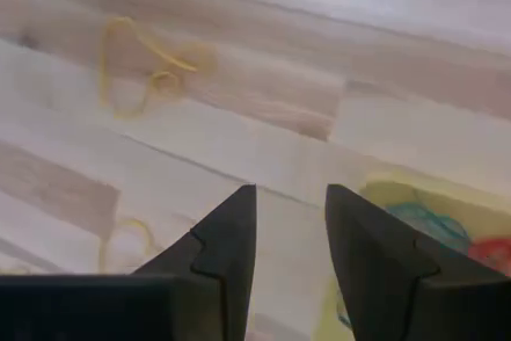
Prompt: Which way is the yellow translucent bin seen at (495, 220), left or right of the gripper jaws?
Response: right

Prompt: Tell me the up/down offset of the yellow translucent bin seen at (495, 220) relative to the end effector's line of sight in the wrist image. In centimeters, please.
Response: 7.3 down

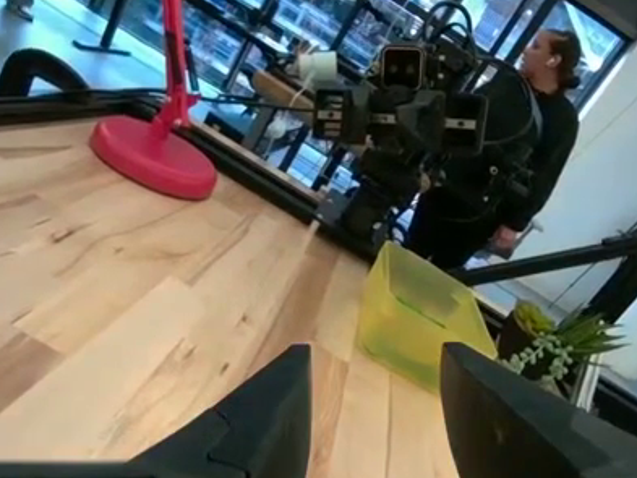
Prompt: Which way is the yellow translucent bin seen at (401, 313), left or right of the gripper jaws?
Response: right

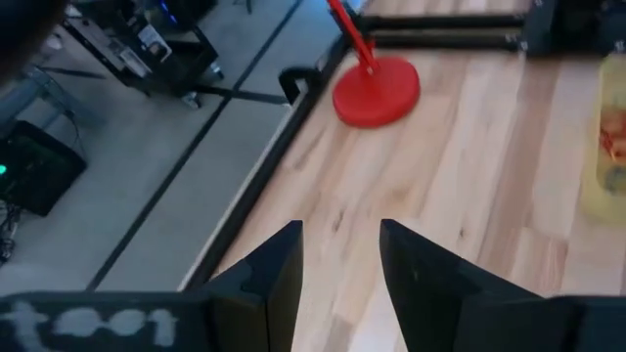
Prompt: Which way is the yellow translucent bin seen at (603, 195), left or right of the gripper jaws?
Response: right

